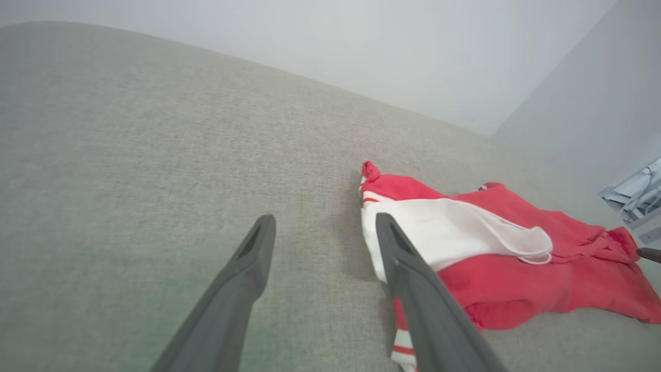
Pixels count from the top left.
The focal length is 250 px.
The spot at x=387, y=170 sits twenty-six centimetres from the camera.
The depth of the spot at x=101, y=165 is seventeen centimetres.
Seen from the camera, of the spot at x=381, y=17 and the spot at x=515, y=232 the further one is the spot at x=381, y=17.
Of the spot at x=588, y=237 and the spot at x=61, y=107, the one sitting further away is the spot at x=588, y=237.
